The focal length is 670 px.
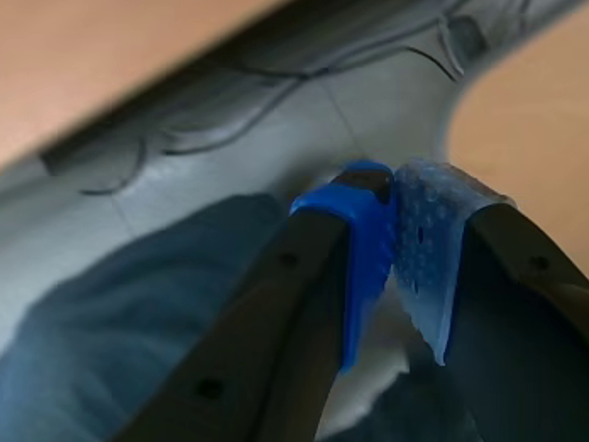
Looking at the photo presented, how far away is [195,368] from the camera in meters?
0.07

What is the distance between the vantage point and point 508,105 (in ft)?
1.11

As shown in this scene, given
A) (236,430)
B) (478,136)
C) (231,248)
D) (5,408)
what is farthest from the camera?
(231,248)

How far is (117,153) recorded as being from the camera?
1176 mm

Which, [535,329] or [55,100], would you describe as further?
[55,100]

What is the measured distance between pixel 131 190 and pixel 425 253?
1.12 metres

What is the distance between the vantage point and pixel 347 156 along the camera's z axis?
3.618 feet

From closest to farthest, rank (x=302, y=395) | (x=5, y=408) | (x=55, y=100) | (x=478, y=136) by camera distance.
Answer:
(x=302, y=395)
(x=478, y=136)
(x=55, y=100)
(x=5, y=408)

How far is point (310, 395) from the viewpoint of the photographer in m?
0.09

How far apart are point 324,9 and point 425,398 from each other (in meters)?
0.52

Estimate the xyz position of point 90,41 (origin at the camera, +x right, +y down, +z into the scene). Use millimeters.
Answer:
(-121, -107, 395)

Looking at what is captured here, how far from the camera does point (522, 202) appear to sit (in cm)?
35.3

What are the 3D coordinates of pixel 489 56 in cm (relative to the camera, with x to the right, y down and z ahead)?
(10.2, -8.6, 33.8)

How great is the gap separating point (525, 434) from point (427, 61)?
3.270 ft

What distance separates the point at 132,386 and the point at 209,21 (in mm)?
473

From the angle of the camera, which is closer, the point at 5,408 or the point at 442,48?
the point at 5,408

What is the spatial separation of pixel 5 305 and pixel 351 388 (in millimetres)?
678

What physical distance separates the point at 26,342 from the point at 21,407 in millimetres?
65

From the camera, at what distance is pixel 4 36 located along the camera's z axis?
1.324ft

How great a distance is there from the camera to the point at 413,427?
77.8cm

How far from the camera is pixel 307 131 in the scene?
110.4 cm

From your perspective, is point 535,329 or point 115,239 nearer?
point 535,329

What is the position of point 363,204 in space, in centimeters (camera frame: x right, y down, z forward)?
(1.1, -0.3, 10.8)
